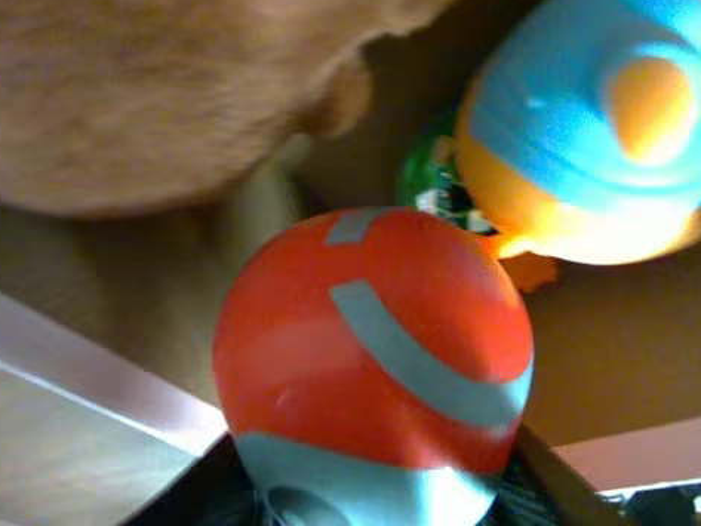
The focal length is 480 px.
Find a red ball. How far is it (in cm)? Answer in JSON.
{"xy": [372, 350], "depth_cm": 6.5}
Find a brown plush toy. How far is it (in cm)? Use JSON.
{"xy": [103, 102], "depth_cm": 6.7}
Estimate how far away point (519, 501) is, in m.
0.070
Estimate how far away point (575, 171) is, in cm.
8.3
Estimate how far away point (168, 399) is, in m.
0.104
